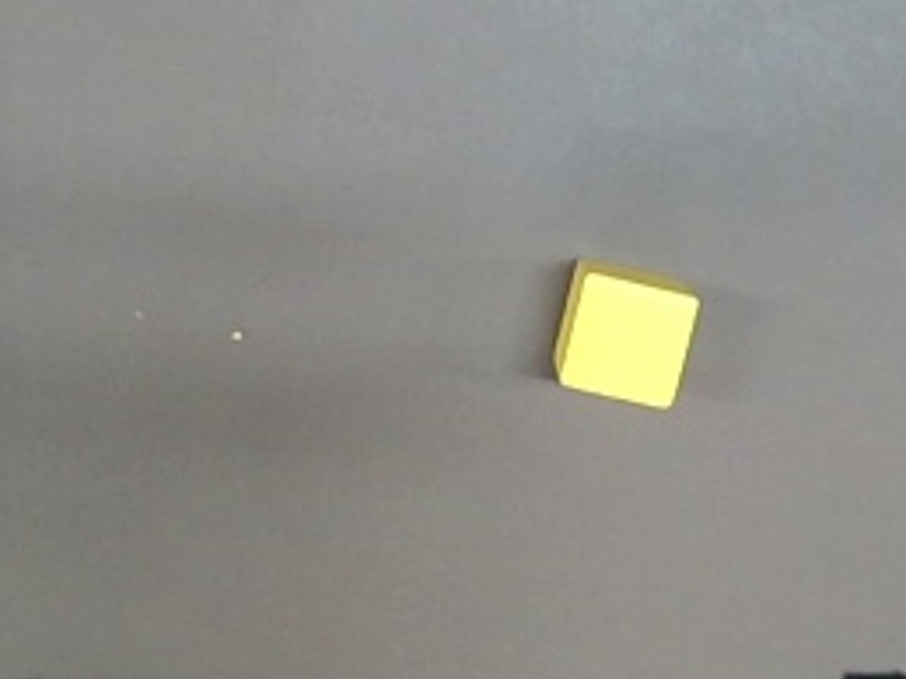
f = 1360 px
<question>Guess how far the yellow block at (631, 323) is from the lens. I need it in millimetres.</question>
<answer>571</answer>
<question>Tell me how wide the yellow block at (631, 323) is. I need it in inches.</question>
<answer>2.1</answer>
